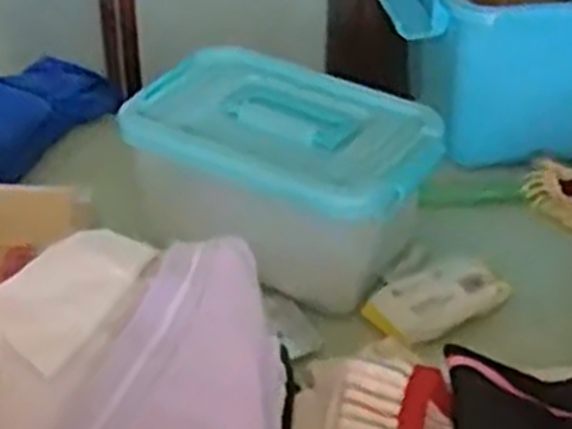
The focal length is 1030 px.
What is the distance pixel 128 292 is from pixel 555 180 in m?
0.399

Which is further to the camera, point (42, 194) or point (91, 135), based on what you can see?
point (91, 135)

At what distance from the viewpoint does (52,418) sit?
0.458 m

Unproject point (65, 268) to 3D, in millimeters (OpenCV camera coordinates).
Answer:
(-110, 27, 511)

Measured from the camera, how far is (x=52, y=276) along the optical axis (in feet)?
1.654

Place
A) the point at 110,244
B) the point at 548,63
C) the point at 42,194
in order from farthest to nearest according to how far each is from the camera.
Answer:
the point at 548,63
the point at 42,194
the point at 110,244

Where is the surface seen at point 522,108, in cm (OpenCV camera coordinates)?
(17.9, -8.0, 78.8)

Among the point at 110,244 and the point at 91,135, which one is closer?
the point at 110,244

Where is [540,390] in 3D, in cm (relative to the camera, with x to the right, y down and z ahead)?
(13.2, 9.1, 54.2)

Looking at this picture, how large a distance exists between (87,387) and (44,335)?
36 mm

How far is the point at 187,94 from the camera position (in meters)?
0.694

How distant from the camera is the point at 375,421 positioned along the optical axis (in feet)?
1.611

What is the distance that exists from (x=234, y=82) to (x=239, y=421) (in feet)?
0.993

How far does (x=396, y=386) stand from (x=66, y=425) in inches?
6.25

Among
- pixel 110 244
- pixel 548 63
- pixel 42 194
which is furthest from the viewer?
pixel 548 63

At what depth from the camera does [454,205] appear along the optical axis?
2.503 ft

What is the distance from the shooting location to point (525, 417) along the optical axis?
1.702ft

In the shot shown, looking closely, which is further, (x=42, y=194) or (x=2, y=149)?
(x=2, y=149)

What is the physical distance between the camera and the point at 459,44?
772mm

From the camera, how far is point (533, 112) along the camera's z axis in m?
0.790

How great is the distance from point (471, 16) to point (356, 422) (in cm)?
36.5

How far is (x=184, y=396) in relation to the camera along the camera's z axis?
1.531 ft

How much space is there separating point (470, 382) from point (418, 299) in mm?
148
